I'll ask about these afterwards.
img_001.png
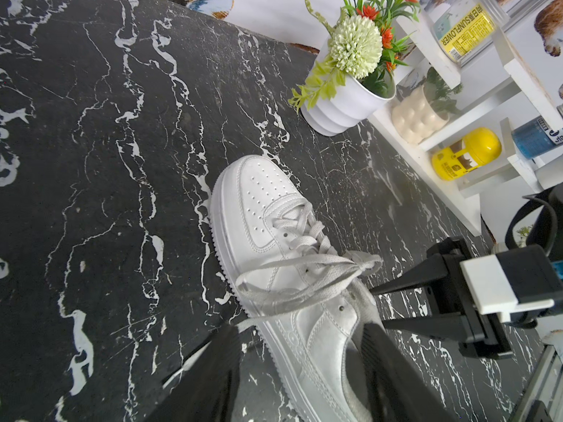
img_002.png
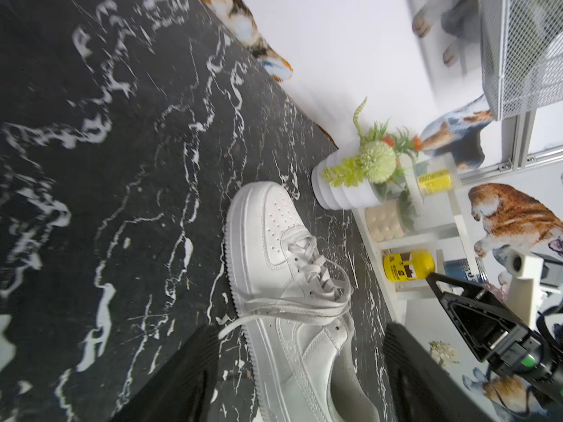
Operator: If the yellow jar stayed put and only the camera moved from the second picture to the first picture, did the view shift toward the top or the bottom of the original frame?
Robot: the bottom
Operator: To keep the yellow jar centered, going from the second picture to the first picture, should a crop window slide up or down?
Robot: up
